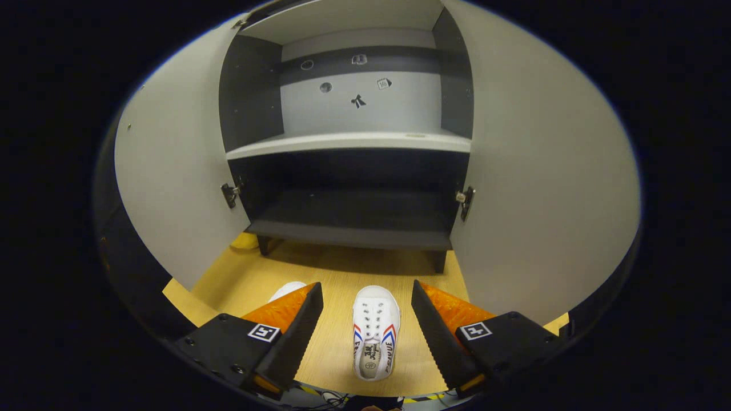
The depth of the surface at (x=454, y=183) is 29 centimetres.
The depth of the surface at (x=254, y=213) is 39 centimetres.
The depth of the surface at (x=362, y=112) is 45 centimetres.
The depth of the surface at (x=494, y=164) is 17 centimetres.
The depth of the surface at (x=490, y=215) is 18 centimetres.
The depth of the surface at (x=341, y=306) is 31 centimetres.
